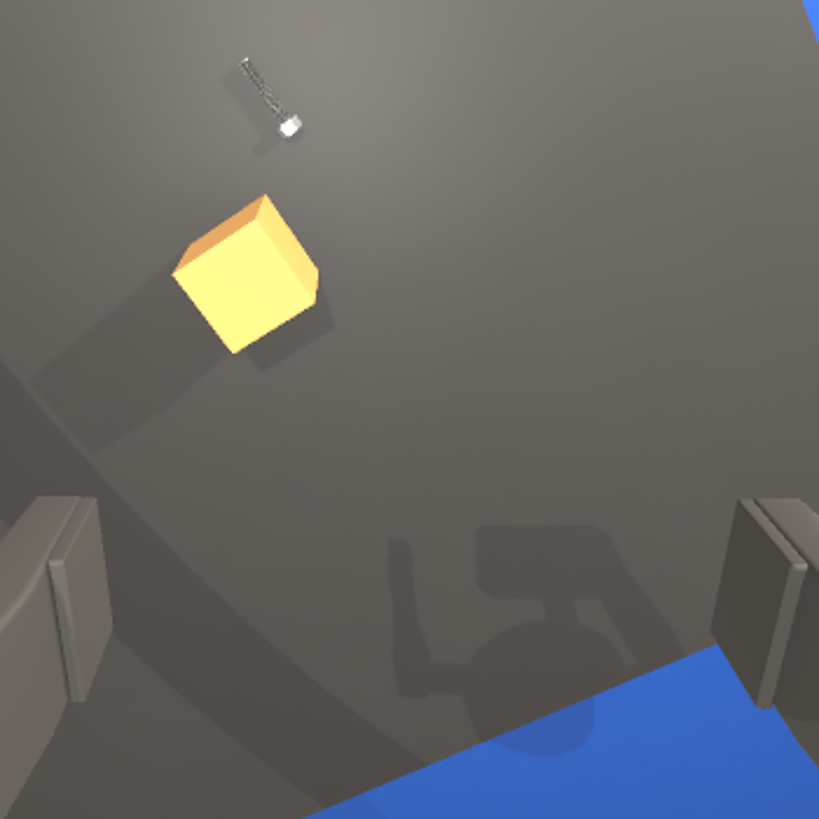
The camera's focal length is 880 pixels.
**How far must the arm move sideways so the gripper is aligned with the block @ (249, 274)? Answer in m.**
Left: 0.052 meters.

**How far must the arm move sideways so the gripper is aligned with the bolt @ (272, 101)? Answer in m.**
Left: 0.042 meters.

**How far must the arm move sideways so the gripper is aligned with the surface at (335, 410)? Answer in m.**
Left: 0.012 meters.

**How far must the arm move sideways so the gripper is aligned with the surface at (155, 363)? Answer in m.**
Left: 0.109 meters.

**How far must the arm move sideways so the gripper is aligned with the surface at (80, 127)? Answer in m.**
Left: 0.134 meters.

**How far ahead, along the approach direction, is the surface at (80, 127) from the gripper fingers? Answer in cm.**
32.6 centimeters.

